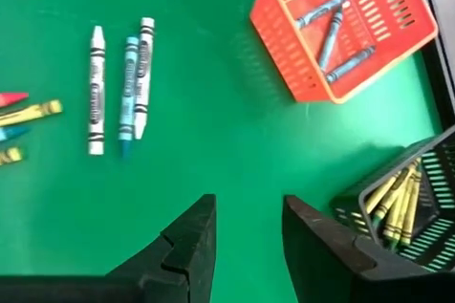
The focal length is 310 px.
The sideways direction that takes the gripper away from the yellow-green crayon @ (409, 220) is left.
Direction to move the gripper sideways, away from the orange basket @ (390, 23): left.
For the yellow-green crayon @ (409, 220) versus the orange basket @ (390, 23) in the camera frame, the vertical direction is down.
